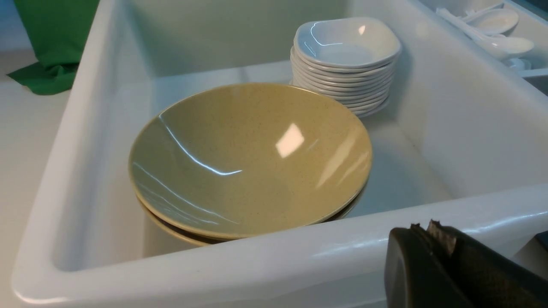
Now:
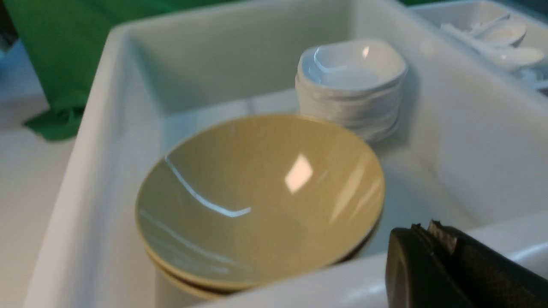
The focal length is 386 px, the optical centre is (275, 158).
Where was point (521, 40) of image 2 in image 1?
[513, 30]
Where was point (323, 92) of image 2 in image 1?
[318, 64]
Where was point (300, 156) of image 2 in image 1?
[292, 125]
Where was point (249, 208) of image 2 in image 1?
[239, 169]
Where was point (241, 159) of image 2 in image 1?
[233, 124]
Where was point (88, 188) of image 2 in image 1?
[84, 138]
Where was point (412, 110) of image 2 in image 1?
[402, 89]
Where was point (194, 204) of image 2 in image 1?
[185, 164]
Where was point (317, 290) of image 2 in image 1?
[305, 240]
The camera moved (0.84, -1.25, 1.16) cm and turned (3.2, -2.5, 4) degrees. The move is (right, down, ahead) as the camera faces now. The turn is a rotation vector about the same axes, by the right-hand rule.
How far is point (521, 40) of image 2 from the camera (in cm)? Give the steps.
In image 1: (513, 30)
Lens distortion: small
Corrected for the turn = (513, 30) rotated by (-3.2, 2.5, -4) degrees = (523, 33)
Disparity in y = 33 - 40 = -7 px, too small to triangulate
Depth by eye: about 59.8 cm
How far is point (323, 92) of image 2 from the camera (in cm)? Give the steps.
In image 1: (318, 64)
Lens distortion: small
Corrected for the turn = (318, 64) rotated by (-3.2, 2.5, -4) degrees = (329, 83)
Disparity in y = 83 - 92 = -9 px, too small to triangulate
Depth by eye: about 45.7 cm
